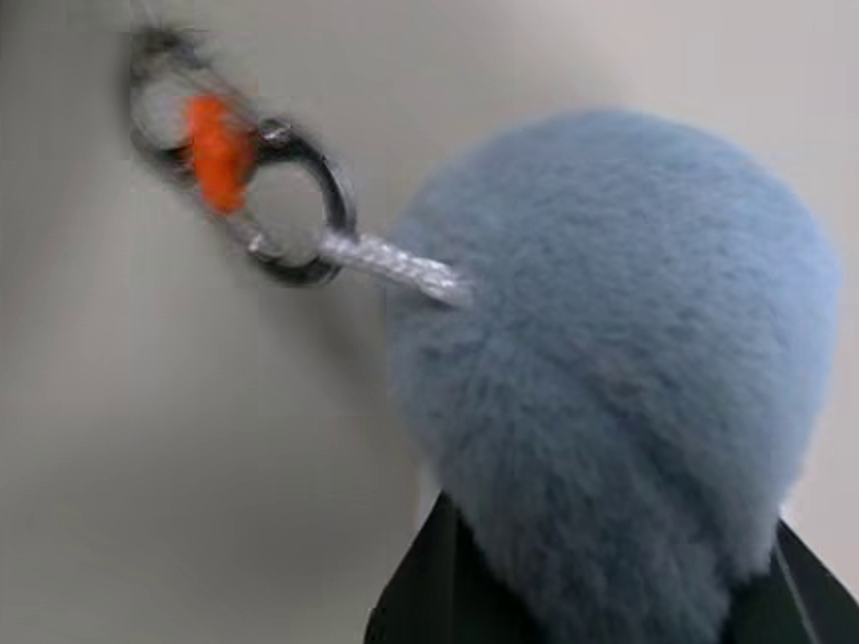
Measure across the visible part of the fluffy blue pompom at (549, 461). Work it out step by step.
Physical size ≈ 3.2 cm
Edges: (411, 433), (780, 510)
Size in the image = √((780 − 411)² + (510 − 433)²) = 377 px
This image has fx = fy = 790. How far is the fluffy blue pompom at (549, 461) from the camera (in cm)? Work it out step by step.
Depth = focal length × physical size / size in the image = 790 × 3.2 / 377 = 6.7 cm
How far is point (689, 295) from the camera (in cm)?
6.6
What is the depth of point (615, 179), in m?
0.073
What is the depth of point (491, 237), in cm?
7.3
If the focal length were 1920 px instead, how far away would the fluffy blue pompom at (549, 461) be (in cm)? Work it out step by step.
Depth = focal length × physical size / size in the image = 1920 × 3.2 / 377 = 16.3 cm
